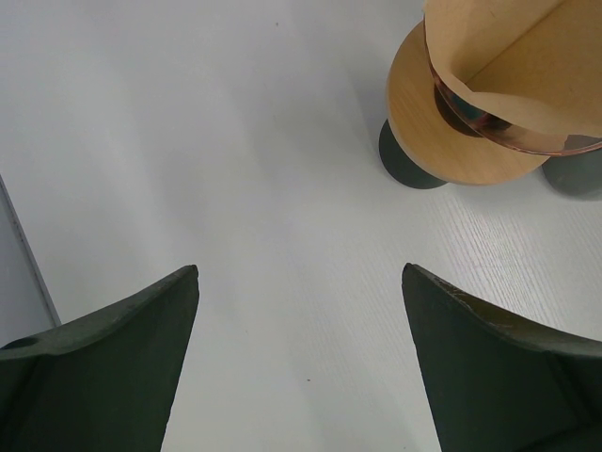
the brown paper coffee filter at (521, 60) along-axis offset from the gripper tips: 12.9 cm
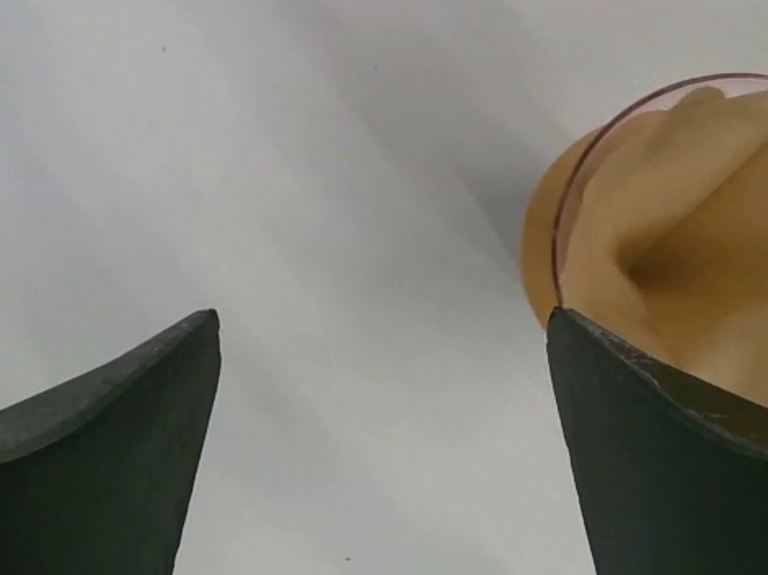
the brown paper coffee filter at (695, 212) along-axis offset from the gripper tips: 7.0 cm
